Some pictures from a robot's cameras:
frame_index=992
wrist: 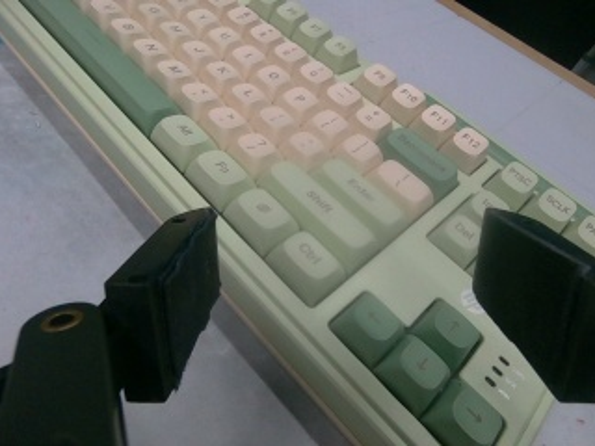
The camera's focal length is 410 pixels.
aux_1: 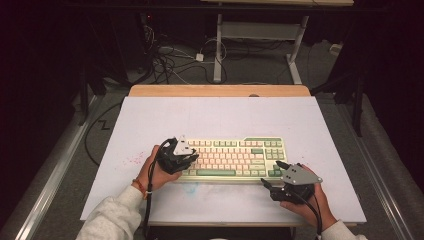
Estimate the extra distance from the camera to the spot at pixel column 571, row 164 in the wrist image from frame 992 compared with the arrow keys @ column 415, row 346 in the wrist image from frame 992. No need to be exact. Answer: 15cm
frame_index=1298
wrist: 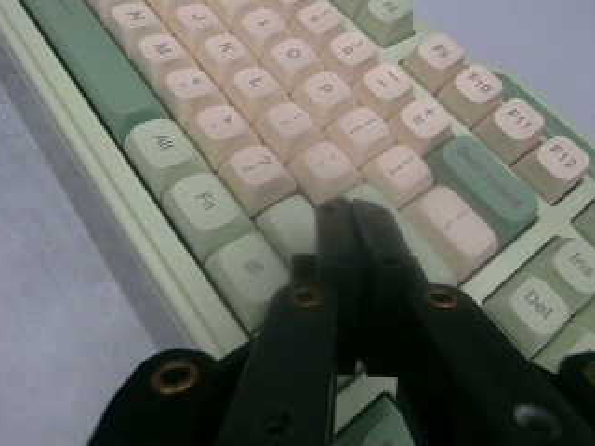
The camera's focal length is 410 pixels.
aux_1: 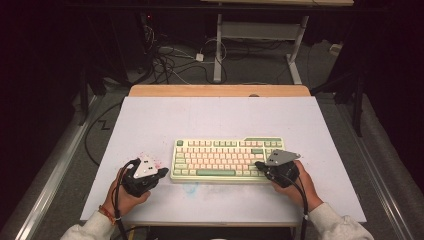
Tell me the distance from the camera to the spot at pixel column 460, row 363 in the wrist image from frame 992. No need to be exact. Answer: 13cm
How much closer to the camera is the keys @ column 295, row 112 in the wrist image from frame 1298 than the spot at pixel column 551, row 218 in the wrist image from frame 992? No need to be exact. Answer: 3cm
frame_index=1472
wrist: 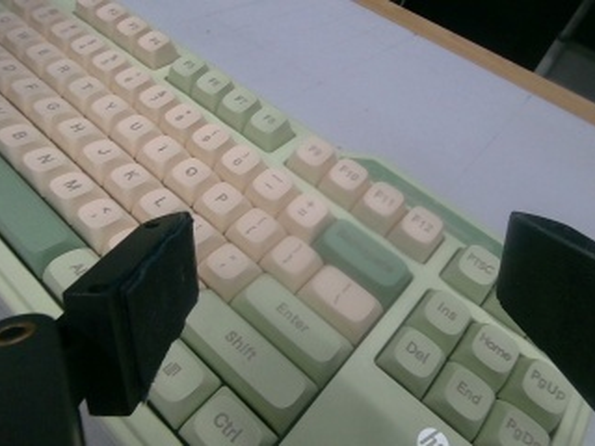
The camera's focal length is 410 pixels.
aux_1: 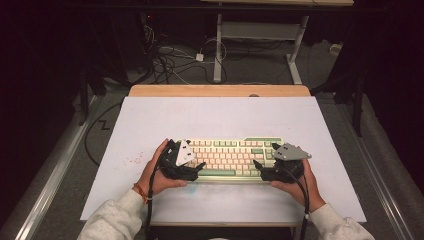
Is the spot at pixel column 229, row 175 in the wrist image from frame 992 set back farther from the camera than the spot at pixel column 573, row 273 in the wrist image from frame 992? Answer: yes
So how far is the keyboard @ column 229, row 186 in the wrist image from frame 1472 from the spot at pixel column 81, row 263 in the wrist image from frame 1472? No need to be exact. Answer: 6cm
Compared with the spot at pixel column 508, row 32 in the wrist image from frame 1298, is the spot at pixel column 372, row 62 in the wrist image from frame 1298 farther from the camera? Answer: no
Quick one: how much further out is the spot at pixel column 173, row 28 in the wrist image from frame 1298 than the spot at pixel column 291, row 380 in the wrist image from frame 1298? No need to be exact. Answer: 9cm
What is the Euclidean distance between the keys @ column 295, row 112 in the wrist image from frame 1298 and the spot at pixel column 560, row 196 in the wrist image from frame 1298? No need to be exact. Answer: 9cm
